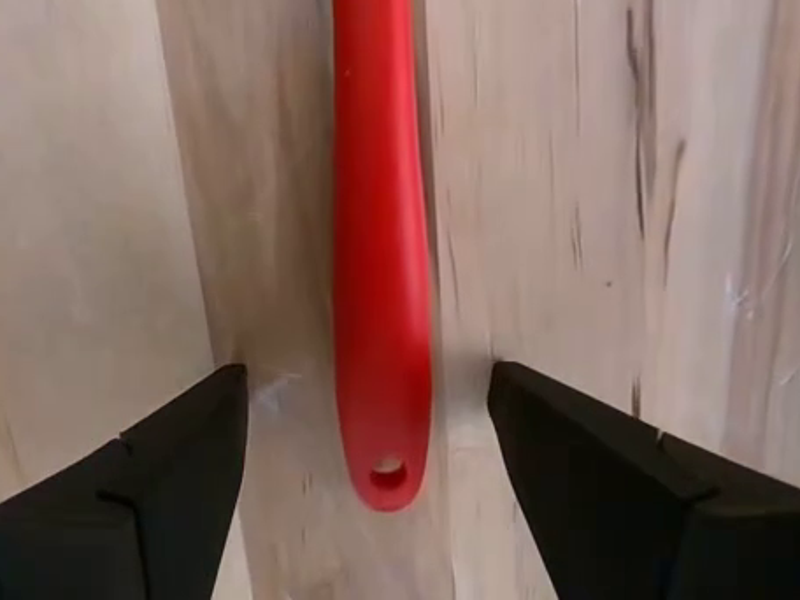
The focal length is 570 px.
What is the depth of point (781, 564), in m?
0.047
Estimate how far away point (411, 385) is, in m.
0.096
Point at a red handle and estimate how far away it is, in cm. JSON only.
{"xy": [383, 372], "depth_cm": 9.5}
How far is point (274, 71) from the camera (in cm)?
9.6
